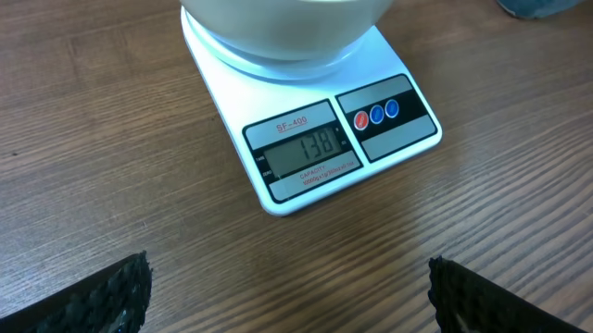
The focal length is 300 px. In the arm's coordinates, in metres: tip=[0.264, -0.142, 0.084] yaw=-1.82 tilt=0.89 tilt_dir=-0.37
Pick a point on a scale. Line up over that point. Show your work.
Scale: pixel (315, 139)
Spot straight below the gripper: (272, 286)
Error right in the picture ≈ 0.023 m
Error up in the picture ≈ 0.093 m
Picture right, in the arm's axes = (cos(yaw), sin(yaw)) = (cos(-1.82), sin(-1.82)) = (-0.247, -0.969)
Picture up, in the arm's axes = (-sin(yaw), cos(yaw)) = (0.969, -0.247)
Move = error right · picture right + error up · picture up = 0.023 · (-0.247, -0.969) + 0.093 · (0.969, -0.247) = (0.084, -0.045) m
New position = tip + move = (0.264, -0.142) + (0.084, -0.045) = (0.348, -0.187) m
Length of the move = √(0.084² + (-0.045)²) = 0.095 m
Lined up before moving (within 0.02 m)? 0.095 ≥ 0.02, so no
